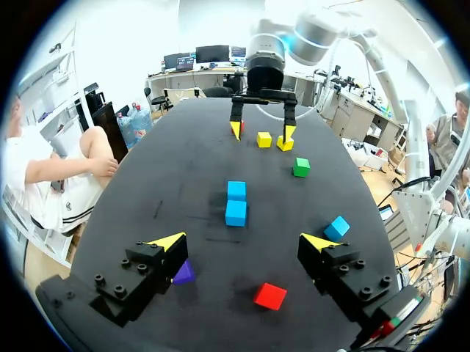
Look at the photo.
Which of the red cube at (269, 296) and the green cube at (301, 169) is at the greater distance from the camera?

the green cube

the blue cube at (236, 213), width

approx. 3.1 cm

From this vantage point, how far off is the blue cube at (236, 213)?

approx. 22.9 cm

